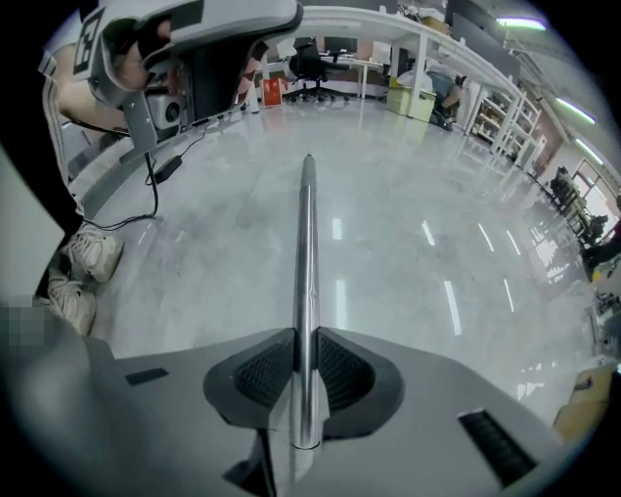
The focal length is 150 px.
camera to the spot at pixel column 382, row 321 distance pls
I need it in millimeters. About 135 mm
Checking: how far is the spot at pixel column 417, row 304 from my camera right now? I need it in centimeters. About 14.0 cm
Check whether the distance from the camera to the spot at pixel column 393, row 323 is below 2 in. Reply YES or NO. NO
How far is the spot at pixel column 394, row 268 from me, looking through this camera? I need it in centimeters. About 16.5 cm
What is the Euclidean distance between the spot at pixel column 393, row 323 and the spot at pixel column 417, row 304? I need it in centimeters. About 3.8 cm
